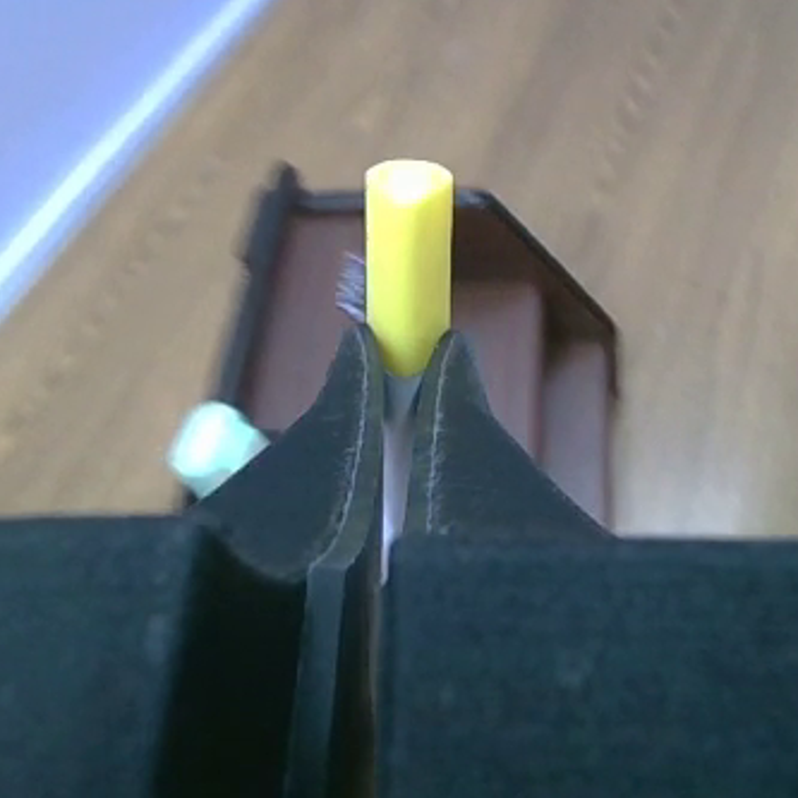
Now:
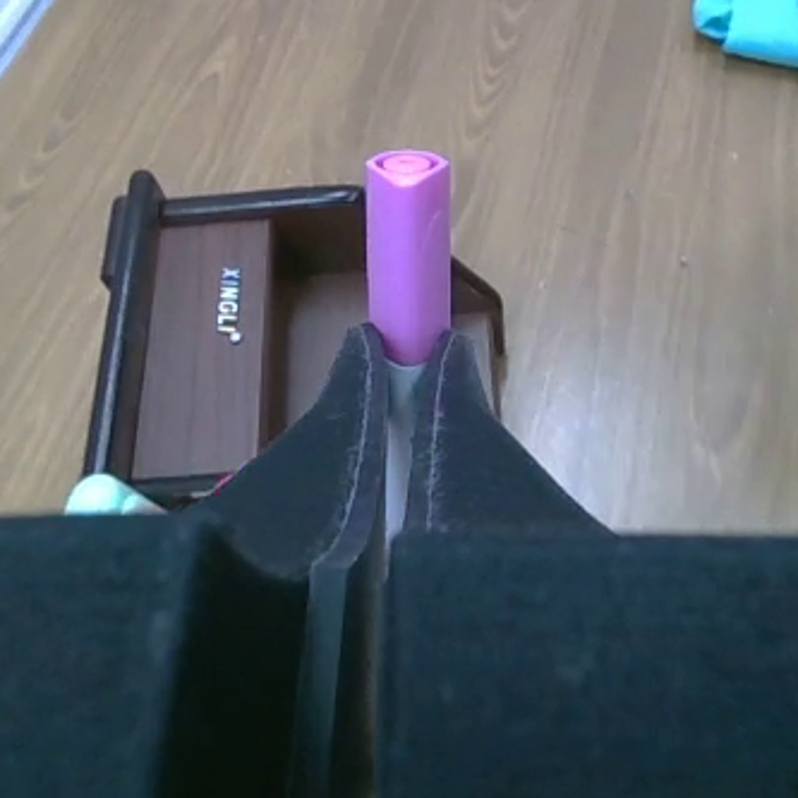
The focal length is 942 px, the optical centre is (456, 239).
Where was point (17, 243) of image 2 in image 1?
[165, 264]
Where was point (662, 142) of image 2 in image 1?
[791, 205]
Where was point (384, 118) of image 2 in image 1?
[515, 171]
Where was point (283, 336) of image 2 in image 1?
hidden
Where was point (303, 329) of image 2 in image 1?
hidden
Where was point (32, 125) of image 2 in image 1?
[190, 164]
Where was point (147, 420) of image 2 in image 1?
[266, 382]
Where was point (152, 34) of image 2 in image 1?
[306, 91]
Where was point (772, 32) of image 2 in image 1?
out of view
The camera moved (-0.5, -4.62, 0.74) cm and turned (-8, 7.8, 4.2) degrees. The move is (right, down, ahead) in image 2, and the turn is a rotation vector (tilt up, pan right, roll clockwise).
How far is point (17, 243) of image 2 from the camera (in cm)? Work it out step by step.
Same point in image 1: (165, 264)
Lens distortion: small
Without the rotation = (165, 264) rotated by (8, -7.8, -4.2) degrees = (13, 157)
Parallax in y = 157 - 243 = -86 px
Pixels from centre = 157 - 239 = -82 px
Depth = (focal length * move down - pixels from centre * move ahead) / parallax = (942 * (-4.62) - (-82) * 0.74) / (-86) = (-4352.04 - (-60.68)) / (-86) = -4291.36 / (-86) = 49.9 cm
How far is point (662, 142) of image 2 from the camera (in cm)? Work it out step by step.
Same point in image 1: (791, 205)
Lens distortion: small
Without the rotation = (791, 205) rotated by (8, -7.8, -4.2) degrees = (648, 56)
Parallax in y = 56 - 142 = -86 px
Pixels from centre = 56 - 239 = -183 px
Depth = (focal length * move down - pixels from centre * move ahead) / parallax = (942 * (-4.62) - (-183) * 0.74) / (-86) = (-4352.04 - (-135.42)) / (-86) = -4216.62 / (-86) = 49.0 cm
